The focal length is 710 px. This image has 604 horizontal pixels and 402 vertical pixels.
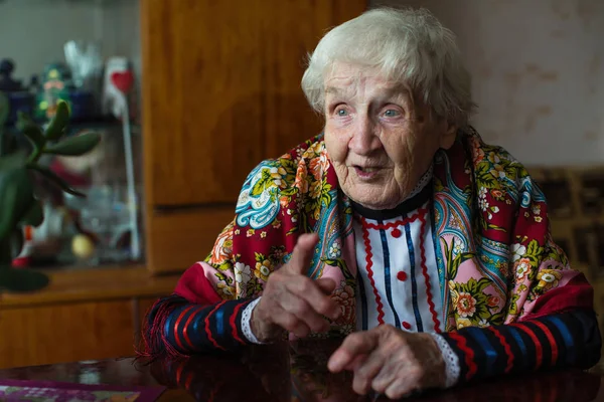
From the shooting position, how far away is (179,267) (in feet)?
7.81

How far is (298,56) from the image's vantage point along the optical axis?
2385 mm

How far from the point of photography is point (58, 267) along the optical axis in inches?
95.3

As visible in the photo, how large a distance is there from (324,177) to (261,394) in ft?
1.94

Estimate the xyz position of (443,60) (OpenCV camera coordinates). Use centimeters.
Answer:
(28, -28, 140)

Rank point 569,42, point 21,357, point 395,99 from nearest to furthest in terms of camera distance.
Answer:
1. point 395,99
2. point 21,357
3. point 569,42

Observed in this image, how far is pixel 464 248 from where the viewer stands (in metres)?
1.36

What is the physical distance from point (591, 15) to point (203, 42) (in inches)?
70.3

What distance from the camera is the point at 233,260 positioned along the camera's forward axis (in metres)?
1.39

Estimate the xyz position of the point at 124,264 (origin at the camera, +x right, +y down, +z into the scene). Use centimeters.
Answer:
(-61, 22, 245)

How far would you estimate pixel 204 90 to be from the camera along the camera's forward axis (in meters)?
2.32

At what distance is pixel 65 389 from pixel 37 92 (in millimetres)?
1695

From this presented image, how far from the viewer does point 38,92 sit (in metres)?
2.44

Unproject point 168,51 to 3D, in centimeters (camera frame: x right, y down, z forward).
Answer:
(-43, -48, 229)

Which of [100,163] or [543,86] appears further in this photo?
[543,86]

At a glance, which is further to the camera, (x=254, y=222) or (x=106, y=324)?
(x=106, y=324)

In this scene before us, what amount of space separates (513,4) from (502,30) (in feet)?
0.39

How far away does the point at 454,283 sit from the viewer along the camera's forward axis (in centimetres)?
135

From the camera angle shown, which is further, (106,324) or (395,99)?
(106,324)

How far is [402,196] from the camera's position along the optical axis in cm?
140

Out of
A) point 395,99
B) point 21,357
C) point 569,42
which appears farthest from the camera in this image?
point 569,42

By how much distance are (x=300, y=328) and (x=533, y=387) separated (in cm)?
35

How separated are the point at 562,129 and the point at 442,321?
6.58ft
